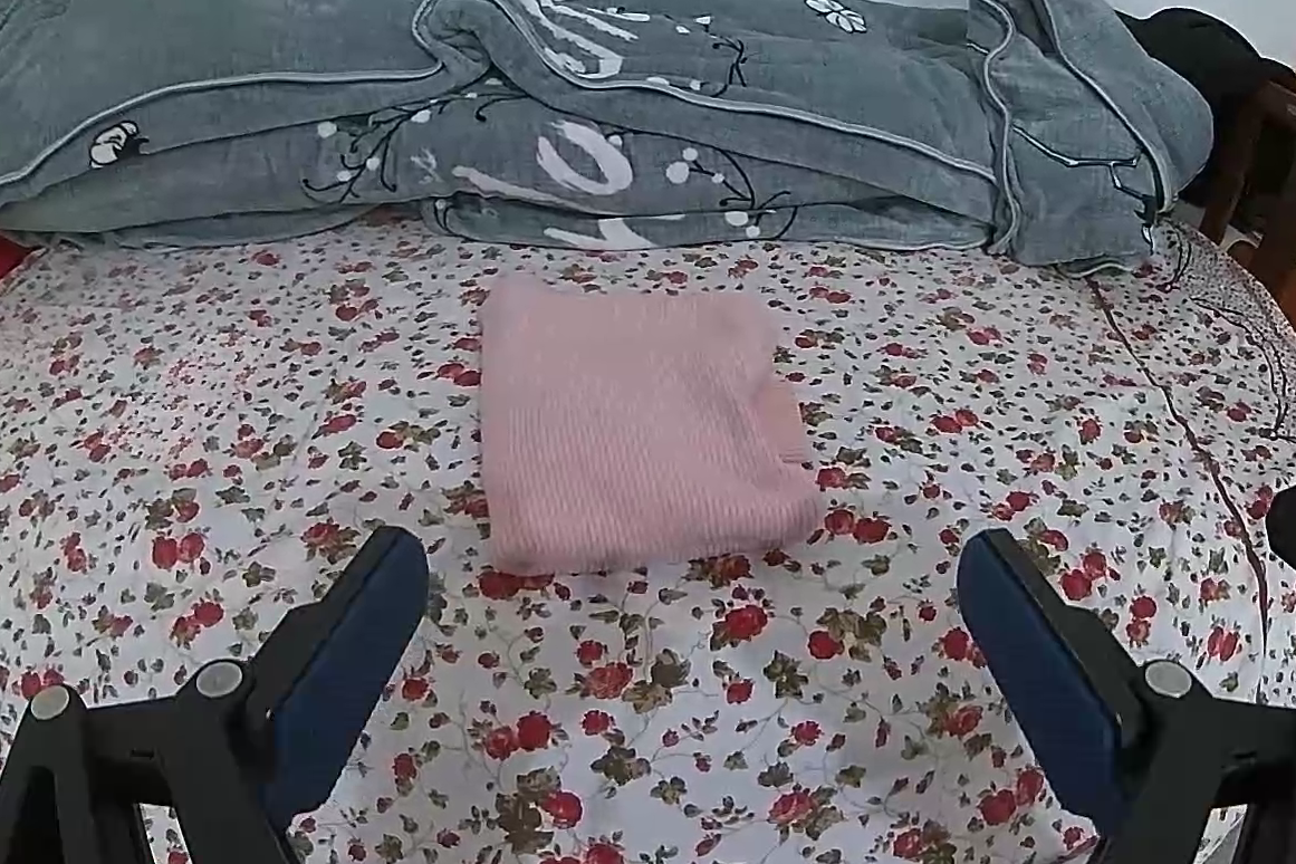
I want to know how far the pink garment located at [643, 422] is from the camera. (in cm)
about 40.6 centimeters

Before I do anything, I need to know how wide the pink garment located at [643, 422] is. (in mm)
about 199 millimeters

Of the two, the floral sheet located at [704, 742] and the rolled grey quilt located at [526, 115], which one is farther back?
the rolled grey quilt

